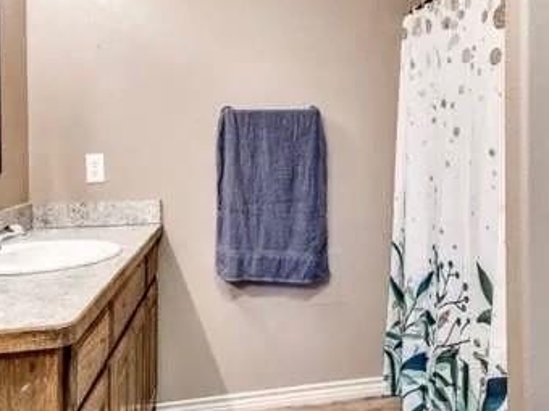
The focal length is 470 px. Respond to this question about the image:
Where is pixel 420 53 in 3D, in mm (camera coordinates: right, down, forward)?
(605, -627, 1824)

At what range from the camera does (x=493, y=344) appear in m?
1.26

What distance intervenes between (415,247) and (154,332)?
1146 mm

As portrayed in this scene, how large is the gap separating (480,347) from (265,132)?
1.20 metres

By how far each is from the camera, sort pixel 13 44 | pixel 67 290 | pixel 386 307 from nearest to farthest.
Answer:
1. pixel 67 290
2. pixel 13 44
3. pixel 386 307

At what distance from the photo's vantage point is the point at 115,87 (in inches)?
80.6

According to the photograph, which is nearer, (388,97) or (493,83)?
(493,83)

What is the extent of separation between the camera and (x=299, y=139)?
2055 mm

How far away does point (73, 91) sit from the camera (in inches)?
80.2

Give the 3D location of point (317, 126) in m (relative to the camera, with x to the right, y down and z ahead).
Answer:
(0.20, -0.36, 2.06)

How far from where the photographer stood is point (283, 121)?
205 cm

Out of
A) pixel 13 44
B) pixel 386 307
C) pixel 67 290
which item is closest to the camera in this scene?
pixel 67 290

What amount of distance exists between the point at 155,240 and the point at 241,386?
2.56 ft

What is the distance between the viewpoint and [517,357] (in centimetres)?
99

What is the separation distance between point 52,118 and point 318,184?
115 centimetres

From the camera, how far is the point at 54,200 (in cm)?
208

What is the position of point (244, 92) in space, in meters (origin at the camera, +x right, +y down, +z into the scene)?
(-0.13, -0.51, 2.09)

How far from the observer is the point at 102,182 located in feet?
6.82

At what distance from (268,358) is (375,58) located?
4.89 ft

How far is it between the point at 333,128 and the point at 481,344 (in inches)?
45.1

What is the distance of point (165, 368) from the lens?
220 centimetres

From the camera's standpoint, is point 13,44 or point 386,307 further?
point 386,307

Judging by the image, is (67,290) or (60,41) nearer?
(67,290)
